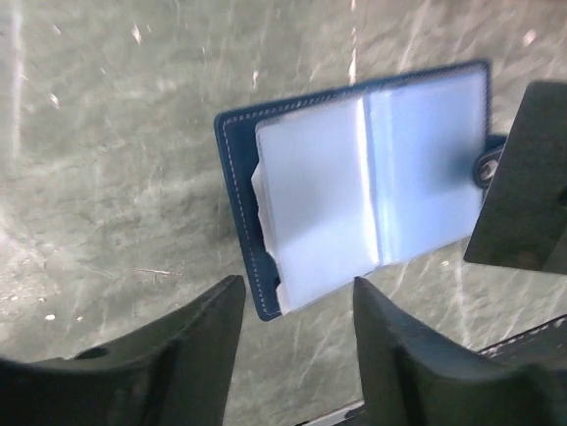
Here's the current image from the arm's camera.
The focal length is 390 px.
Looking through the camera, the card holder at (x=349, y=182) is about 195 mm away.
The lateral shift required before the jaws line up with the card holder at (x=349, y=182) is 16 mm to the right.
